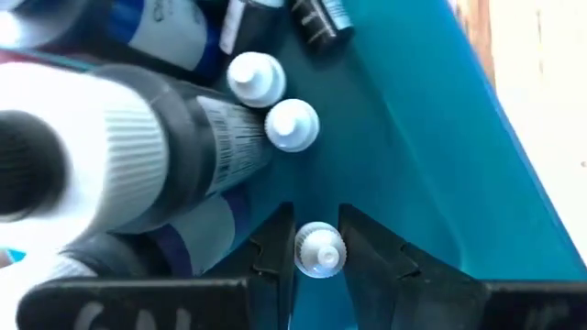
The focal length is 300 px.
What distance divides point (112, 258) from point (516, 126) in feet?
0.479

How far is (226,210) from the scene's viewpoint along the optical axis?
0.105 m

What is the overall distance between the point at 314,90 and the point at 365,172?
42 mm

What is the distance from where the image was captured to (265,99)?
0.097 m

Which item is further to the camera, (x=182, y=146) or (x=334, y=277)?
(x=334, y=277)

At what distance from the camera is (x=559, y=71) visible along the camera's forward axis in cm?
11.5

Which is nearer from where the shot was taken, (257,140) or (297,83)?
(257,140)

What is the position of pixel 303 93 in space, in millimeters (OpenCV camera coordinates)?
(3, -32, 127)

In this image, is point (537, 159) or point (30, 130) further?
point (537, 159)

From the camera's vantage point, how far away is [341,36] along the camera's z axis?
0.387 feet

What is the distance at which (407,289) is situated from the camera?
61 millimetres

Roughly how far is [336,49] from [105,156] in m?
0.103

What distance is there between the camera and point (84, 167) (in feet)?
0.141

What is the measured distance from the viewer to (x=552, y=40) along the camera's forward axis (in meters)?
0.114

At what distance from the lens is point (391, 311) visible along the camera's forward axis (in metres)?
0.068

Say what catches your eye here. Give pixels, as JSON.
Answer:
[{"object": "teal box", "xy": [440, 137]}]

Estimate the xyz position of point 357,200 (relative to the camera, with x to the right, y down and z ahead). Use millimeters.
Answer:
(27, 14, 132)
